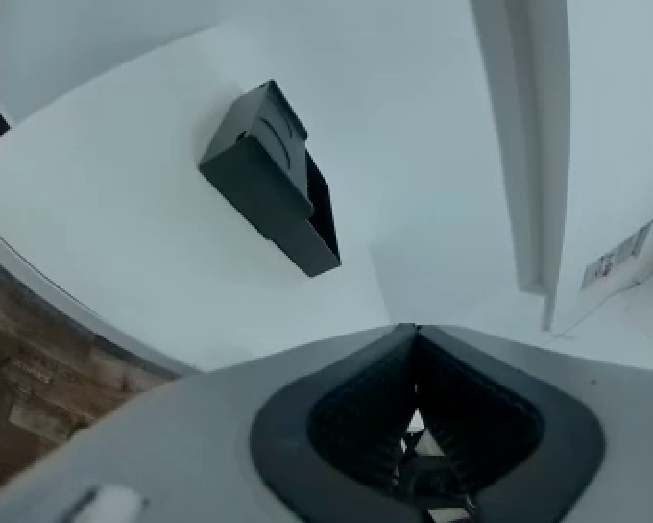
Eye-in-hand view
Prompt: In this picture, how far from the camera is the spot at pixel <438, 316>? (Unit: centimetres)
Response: Approximately 133.1 cm

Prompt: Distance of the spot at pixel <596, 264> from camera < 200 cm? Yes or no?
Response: Yes

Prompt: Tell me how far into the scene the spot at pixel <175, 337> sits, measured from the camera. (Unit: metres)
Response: Approximately 0.239 m

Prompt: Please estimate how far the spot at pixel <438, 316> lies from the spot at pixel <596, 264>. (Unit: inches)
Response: Approximately 32.7 in

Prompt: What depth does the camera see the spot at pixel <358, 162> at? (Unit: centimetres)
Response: Approximately 71.7 cm

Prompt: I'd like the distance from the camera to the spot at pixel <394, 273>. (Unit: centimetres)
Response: Approximately 105.3 cm

